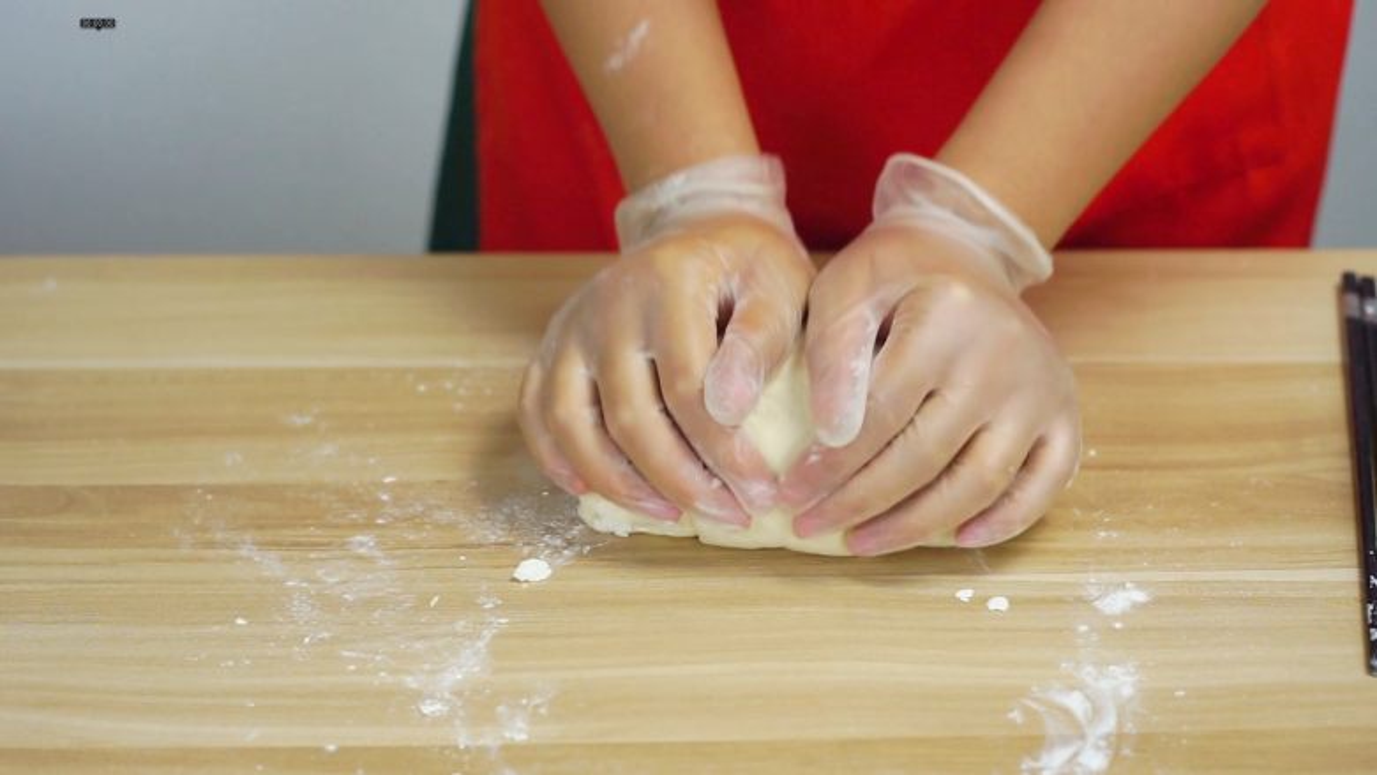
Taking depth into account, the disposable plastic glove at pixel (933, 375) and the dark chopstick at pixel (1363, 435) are 0.19 meters apart.
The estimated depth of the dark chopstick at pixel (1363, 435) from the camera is 0.87 meters.
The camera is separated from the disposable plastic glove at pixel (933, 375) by 0.80 meters.
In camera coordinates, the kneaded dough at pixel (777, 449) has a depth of 0.81 meters.
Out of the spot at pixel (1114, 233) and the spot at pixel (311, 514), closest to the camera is the spot at pixel (311, 514).
